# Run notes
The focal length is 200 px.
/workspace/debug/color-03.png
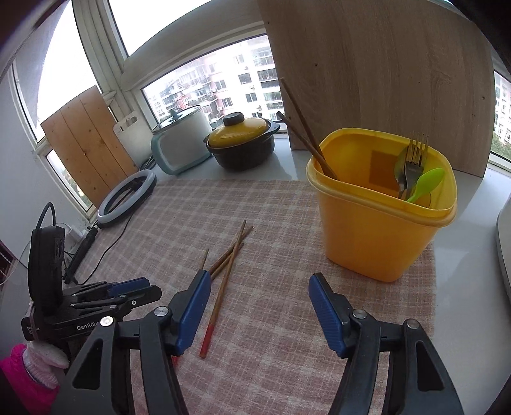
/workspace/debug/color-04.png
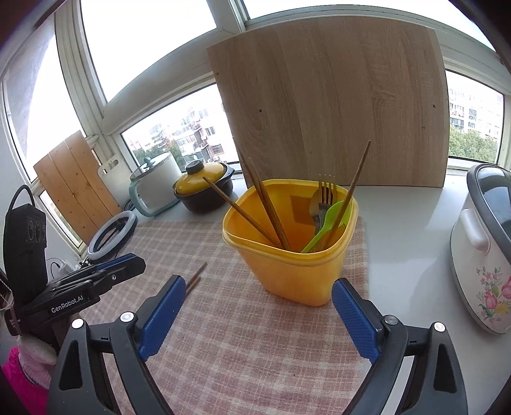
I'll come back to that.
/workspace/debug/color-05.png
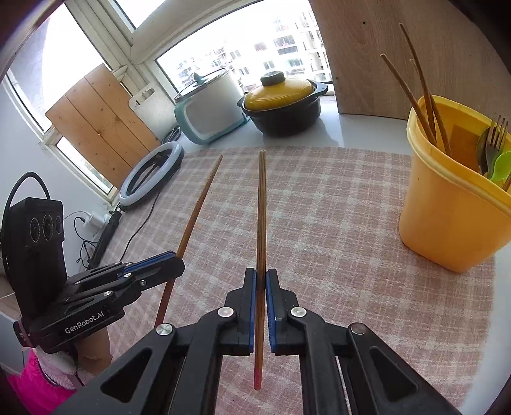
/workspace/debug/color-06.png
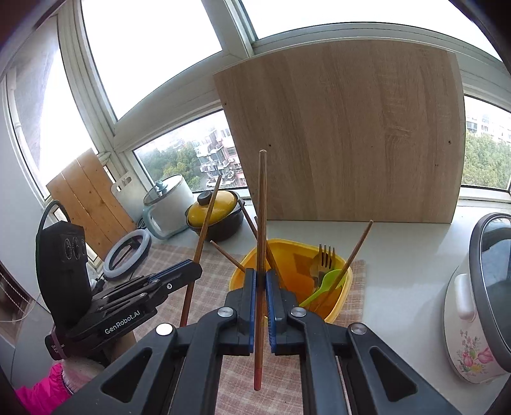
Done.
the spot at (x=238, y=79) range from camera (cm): 34.2
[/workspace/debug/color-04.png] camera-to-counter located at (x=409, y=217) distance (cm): 31.5
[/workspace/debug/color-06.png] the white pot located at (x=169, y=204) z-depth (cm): 58.2
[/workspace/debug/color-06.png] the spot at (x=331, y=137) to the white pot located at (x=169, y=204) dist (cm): 50.0
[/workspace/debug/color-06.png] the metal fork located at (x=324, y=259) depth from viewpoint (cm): 24.4
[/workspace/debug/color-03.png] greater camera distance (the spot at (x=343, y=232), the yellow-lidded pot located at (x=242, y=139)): yellow-lidded pot located at (x=242, y=139)
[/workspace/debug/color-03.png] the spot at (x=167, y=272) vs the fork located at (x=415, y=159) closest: fork located at (x=415, y=159)
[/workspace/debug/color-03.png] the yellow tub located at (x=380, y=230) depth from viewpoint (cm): 14.0
